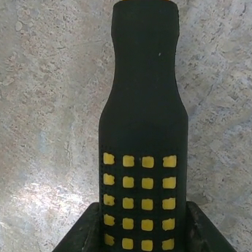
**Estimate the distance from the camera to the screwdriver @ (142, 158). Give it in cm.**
approximately 7.4 centimeters

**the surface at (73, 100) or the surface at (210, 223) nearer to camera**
the surface at (210, 223)

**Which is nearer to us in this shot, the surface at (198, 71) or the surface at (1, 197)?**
the surface at (198, 71)

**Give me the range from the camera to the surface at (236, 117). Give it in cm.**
approximately 9.0 centimeters

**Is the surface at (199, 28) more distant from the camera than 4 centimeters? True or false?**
true

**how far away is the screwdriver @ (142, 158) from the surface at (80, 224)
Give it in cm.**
approximately 2.5 centimeters

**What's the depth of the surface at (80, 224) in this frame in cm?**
approximately 7.8 centimeters

